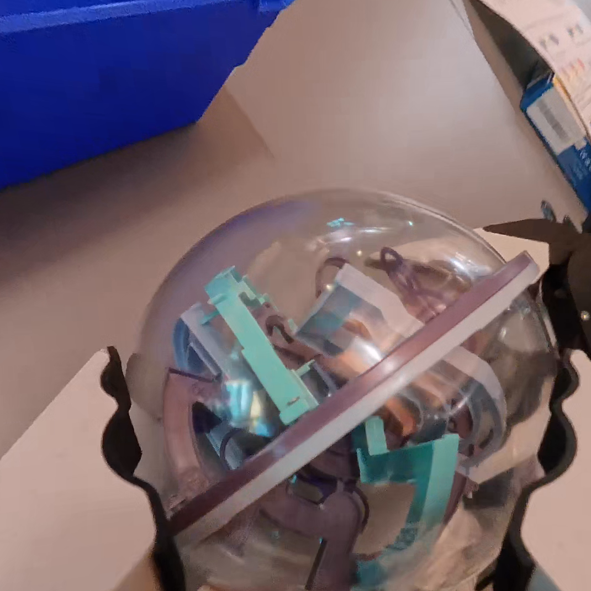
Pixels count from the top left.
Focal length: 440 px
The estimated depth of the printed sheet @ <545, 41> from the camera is 64 centimeters.
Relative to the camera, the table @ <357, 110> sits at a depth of 41 centimeters.
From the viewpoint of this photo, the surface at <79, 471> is 8 centimeters away.
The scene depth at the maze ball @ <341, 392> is 10 centimeters.
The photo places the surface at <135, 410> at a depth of 14 centimeters.
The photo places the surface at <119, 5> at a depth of 17 centimeters.
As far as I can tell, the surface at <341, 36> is 44 centimeters from the camera.
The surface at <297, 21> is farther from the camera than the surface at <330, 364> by 29 centimeters.
